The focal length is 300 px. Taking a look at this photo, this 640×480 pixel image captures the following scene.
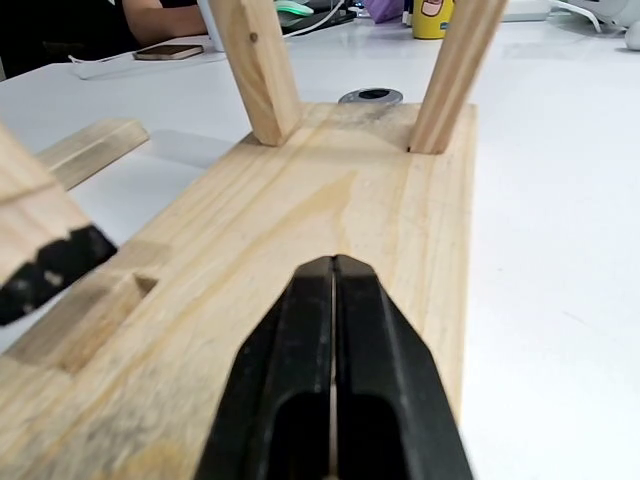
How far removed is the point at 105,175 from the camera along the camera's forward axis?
0.762 feet

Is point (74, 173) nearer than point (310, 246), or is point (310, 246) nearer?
point (310, 246)

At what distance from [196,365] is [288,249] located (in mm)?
56

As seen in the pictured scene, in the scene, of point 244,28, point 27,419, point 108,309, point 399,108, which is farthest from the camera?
point 399,108

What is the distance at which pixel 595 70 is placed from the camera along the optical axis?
0.896 ft

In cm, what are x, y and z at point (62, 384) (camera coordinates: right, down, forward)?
(-8.2, 4.1, 9.5)

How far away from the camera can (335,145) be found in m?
0.19

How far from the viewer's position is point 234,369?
0.06m

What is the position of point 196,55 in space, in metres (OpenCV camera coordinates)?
(-0.228, -0.356, 0.543)

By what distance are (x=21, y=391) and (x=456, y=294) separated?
5.72 inches

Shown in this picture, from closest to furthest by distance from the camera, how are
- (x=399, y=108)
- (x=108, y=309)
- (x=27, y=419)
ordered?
(x=27, y=419)
(x=108, y=309)
(x=399, y=108)

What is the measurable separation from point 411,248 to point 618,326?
0.238 feet

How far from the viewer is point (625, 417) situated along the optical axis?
8.2 cm

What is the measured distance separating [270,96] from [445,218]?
0.12 meters

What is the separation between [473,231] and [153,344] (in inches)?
5.55

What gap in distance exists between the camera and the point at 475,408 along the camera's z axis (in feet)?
0.29

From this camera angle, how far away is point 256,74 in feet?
0.55

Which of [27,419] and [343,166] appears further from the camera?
[343,166]

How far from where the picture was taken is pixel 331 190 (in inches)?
6.16

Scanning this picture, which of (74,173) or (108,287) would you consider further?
(74,173)

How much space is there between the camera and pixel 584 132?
0.19 m

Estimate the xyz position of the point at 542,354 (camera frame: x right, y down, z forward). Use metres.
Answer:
(0.071, 0.032, 0.098)

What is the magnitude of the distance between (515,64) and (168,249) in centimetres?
36.7
